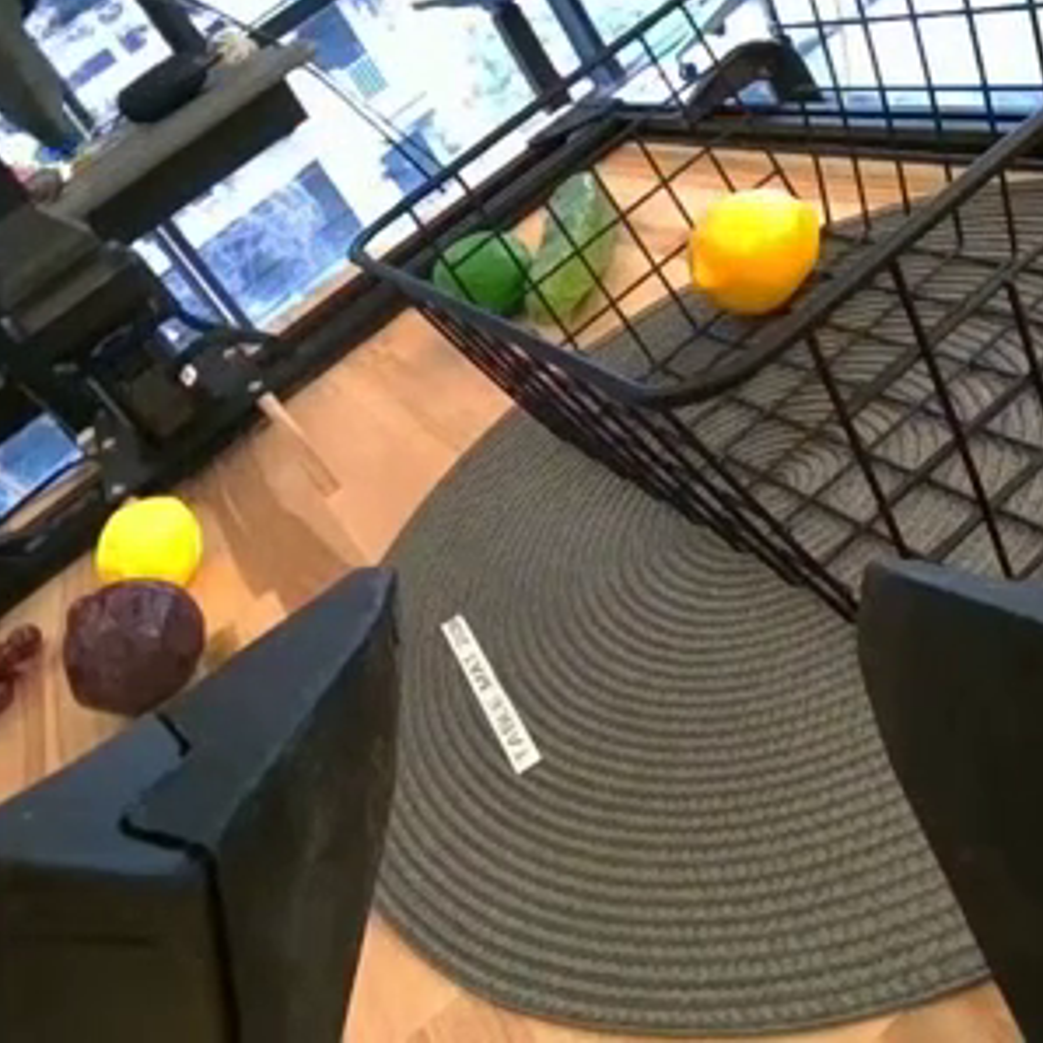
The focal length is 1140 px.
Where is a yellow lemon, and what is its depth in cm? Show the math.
Pixel: (757, 239)
Edge pixels: (691, 252), (817, 252)
Span in the image = 817 − 691 = 126 px
Physical span ≈ 5.4 cm
Distance from the camera = focal length × physical span / span in the image = 1140 × 5.4 / 126 = 48.9 cm
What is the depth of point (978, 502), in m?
0.314
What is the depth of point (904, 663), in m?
0.097
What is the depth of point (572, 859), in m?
0.317
